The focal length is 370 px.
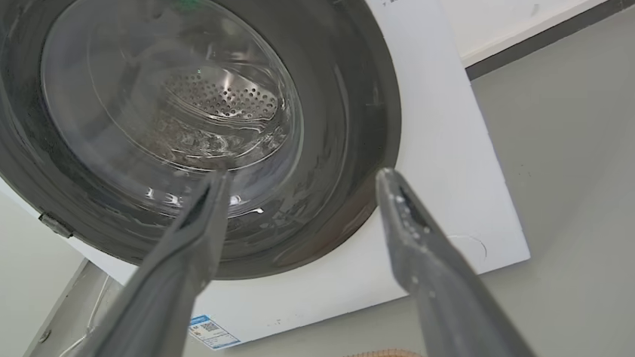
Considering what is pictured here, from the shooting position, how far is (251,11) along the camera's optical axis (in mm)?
320

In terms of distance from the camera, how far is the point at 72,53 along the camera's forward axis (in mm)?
383

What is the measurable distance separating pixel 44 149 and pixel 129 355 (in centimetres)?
48.0

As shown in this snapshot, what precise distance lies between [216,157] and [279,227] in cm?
13.1

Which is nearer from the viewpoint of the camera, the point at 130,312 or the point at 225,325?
the point at 130,312

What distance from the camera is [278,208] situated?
0.48m

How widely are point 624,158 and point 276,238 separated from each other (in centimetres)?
61.5

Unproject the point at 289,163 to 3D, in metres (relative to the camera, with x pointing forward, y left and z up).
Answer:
(0.458, 0.036, 0.020)

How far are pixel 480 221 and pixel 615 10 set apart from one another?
820mm

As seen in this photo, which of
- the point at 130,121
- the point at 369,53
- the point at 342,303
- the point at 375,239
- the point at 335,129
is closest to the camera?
the point at 369,53

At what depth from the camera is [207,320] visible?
69.0 centimetres

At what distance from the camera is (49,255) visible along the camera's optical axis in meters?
1.23

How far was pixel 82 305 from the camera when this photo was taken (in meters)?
1.26

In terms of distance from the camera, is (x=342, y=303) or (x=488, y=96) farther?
(x=488, y=96)

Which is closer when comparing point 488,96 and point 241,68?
point 241,68

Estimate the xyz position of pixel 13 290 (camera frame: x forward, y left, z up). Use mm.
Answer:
(1108, 949, -352)

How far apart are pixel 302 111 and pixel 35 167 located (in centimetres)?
34.4

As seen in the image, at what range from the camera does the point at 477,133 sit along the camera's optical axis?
0.44 meters

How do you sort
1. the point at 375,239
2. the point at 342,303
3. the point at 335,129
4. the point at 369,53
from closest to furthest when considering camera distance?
1. the point at 369,53
2. the point at 335,129
3. the point at 375,239
4. the point at 342,303

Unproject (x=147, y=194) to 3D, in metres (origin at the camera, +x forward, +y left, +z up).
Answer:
(0.503, 0.235, -0.022)

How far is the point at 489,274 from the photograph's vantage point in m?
0.63

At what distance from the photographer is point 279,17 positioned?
31.8 centimetres

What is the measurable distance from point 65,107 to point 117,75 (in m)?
0.07
